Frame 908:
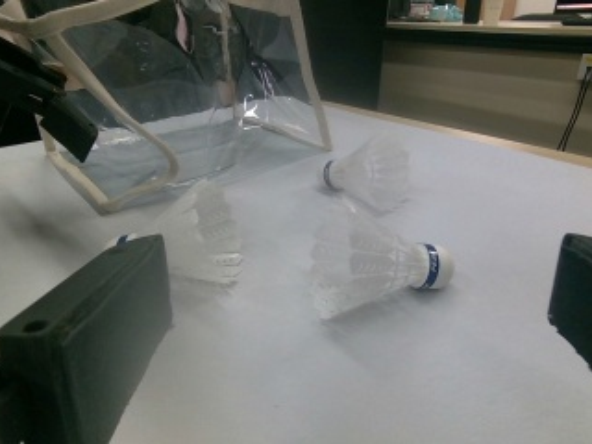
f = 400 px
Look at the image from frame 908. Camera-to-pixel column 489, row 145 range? About 18.1 inches.
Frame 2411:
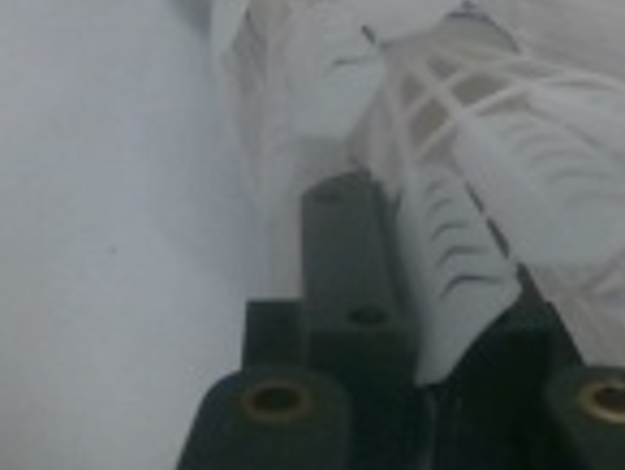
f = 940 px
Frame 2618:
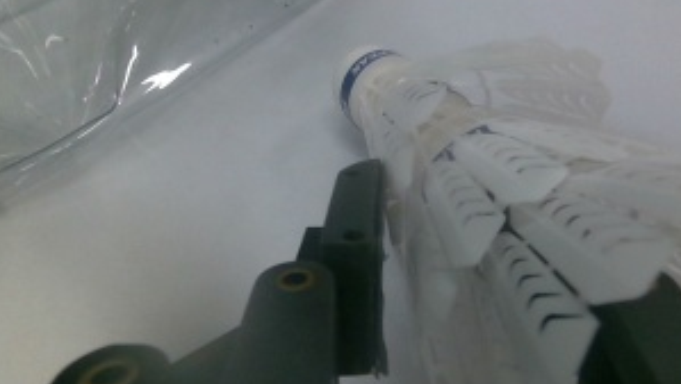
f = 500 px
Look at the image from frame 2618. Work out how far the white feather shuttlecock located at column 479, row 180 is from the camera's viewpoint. About 3.3 inches.
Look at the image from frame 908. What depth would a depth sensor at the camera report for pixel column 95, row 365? About 2.5 inches.
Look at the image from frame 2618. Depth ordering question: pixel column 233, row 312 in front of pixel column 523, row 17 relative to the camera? Yes.
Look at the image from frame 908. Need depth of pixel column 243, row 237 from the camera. About 11.7 inches.
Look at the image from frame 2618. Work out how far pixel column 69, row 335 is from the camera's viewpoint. About 5.5 inches.
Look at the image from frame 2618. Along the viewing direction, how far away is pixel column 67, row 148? About 7.2 inches.
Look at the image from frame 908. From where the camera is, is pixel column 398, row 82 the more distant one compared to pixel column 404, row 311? Yes.
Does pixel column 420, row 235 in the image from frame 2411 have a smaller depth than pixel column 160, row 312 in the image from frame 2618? Yes.
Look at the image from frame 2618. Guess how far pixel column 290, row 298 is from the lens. About 2.6 inches.
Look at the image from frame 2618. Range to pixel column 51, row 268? About 6.1 inches.
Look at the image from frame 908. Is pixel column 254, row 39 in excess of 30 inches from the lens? No.
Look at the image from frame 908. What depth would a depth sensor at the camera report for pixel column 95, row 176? About 15.8 inches.
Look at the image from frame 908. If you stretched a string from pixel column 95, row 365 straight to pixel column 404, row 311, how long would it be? About 7.0 inches.
